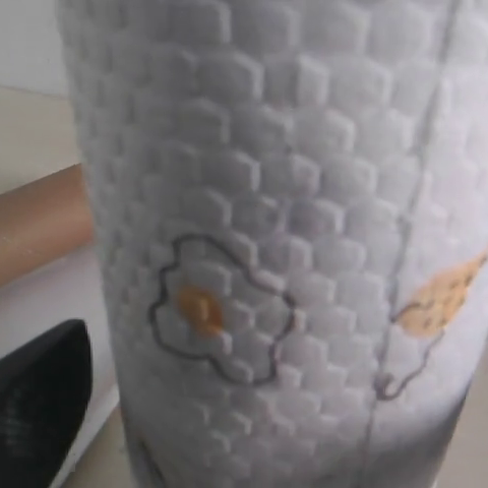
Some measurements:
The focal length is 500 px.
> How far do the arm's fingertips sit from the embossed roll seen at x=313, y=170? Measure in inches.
2.9
